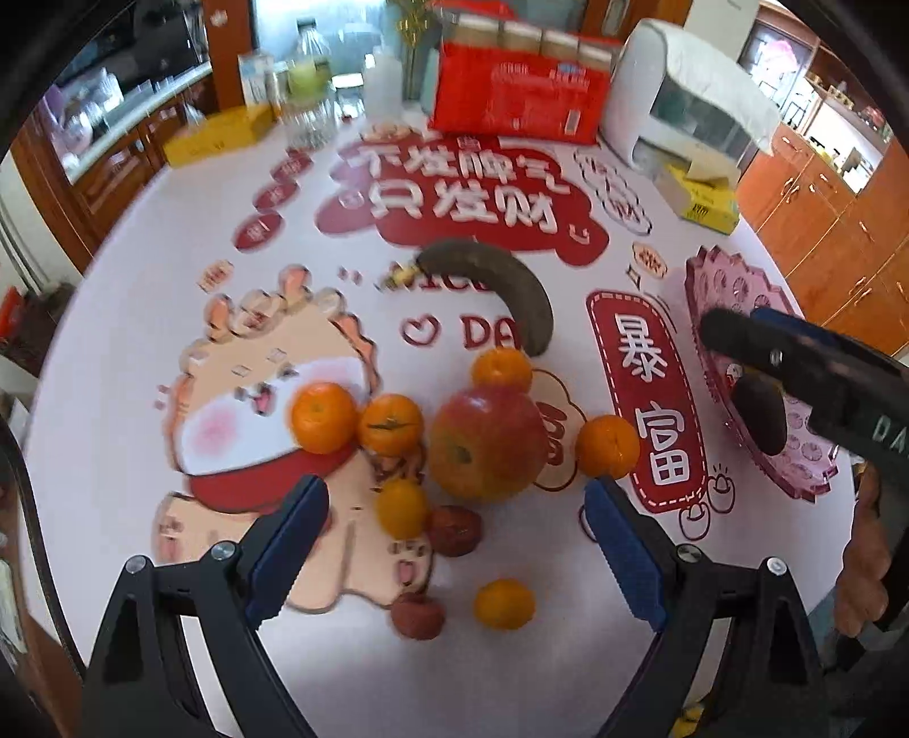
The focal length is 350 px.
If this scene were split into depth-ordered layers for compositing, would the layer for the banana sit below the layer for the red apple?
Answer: yes
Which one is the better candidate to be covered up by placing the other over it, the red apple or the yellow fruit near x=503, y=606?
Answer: the yellow fruit
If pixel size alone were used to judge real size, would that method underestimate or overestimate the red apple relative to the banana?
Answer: overestimate
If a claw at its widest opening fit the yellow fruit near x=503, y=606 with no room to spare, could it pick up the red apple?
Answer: no
